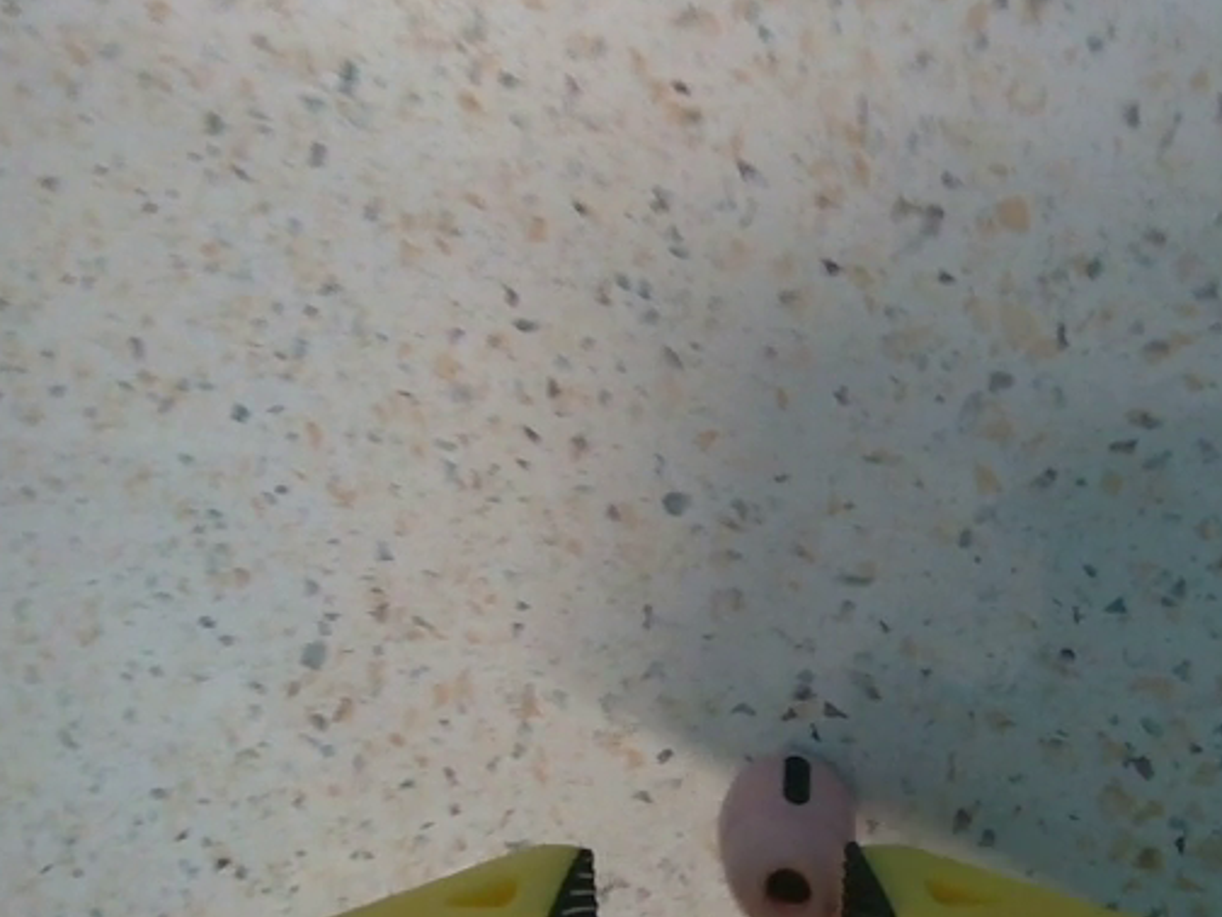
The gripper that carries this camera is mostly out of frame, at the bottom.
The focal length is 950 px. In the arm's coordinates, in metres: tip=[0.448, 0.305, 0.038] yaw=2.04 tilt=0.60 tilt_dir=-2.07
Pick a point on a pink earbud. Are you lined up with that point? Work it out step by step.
Pink earbud: pixel (784, 845)
Where the gripper would land, going straight down: (751, 861)
Gap right in the picture ≈ 0.004 m
Gap up in the picture ≈ 0.003 m
Picture right, in the arm's axes = (cos(yaw), sin(yaw)) = (cos(2.04), sin(2.04)) = (-0.452, 0.892)
Picture up, in the arm's axes = (-sin(yaw), cos(yaw)) = (-0.892, -0.452)
Move = gap right × picture right + gap up × picture up = 0.004 × (-0.452, 0.892) + 0.003 × (-0.892, -0.452) = (-0.004, 0.002) m
Target = tip + move = (0.448, 0.305) + (-0.004, 0.002) = (0.444, 0.307) m
Length of the move = √((-0.004)² + 0.002²) = 0.004 m
Lined up (within 0.02 m)? 0.004 < 0.02, so yes
